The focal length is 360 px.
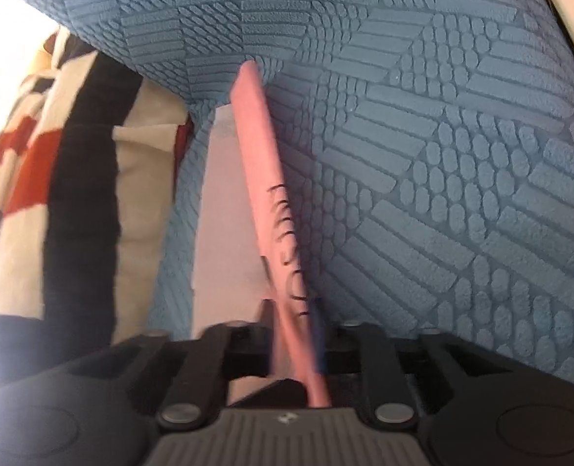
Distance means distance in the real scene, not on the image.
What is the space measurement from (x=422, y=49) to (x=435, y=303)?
0.153 metres

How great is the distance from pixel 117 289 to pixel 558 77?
0.408 metres

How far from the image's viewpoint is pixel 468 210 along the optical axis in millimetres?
148

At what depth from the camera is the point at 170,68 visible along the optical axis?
336 mm

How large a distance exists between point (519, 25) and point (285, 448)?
221 millimetres

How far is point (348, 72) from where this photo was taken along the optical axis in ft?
0.773

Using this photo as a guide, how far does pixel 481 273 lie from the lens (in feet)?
0.442

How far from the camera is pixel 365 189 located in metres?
0.195

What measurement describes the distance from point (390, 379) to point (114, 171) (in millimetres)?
382

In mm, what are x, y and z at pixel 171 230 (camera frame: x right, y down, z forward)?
(-127, -3, 384)

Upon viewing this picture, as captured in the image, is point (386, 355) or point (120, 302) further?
point (120, 302)

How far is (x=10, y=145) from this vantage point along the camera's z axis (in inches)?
16.04

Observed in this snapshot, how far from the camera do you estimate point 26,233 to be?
30.8cm

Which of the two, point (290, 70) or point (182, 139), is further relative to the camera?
point (182, 139)

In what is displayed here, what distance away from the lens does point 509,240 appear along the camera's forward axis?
130mm

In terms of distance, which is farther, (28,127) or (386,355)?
(28,127)

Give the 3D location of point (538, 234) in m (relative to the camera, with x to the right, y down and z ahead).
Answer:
(0.101, 0.001, 0.121)

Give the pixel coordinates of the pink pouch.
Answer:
[268, 192]

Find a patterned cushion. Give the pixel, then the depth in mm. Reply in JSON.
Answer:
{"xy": [38, 192], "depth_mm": 316}
